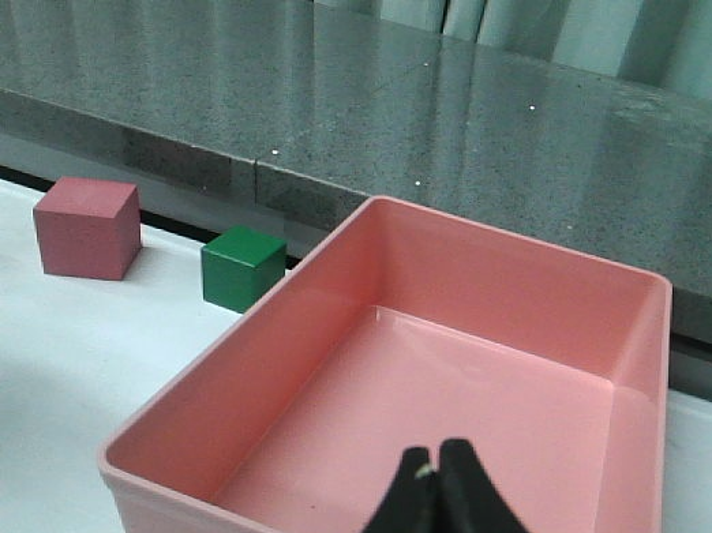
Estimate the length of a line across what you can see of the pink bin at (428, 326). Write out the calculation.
Actual size ≈ 26.2 cm
Opposite edges: (142, 409), (663, 433)
Size in pixels = √((663 − 142)² + (433 − 409)²) = 522 px
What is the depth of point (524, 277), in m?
0.522
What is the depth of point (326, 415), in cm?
45.8
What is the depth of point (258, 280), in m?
0.532
